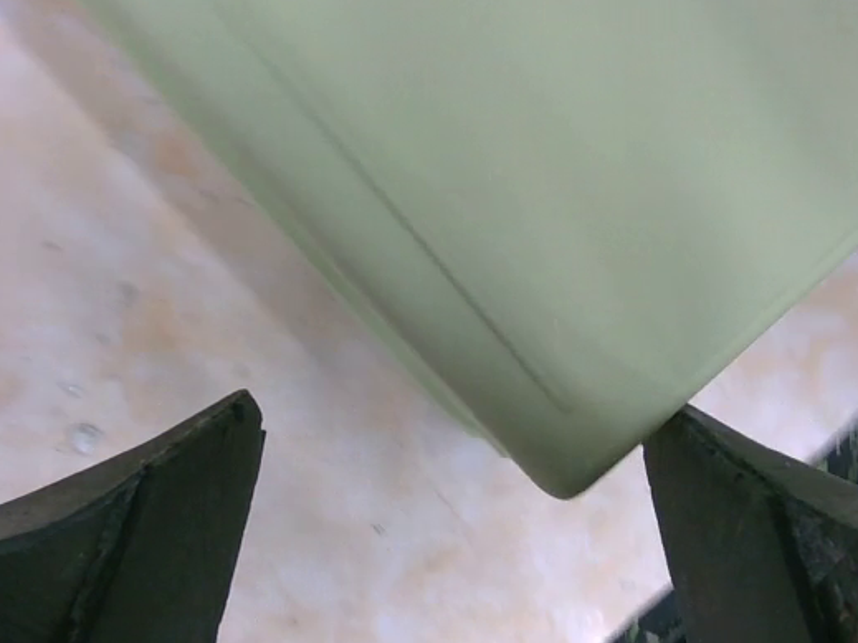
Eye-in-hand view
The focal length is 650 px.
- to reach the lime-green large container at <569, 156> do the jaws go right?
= Yes
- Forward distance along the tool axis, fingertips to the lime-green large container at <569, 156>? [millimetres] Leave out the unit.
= 14
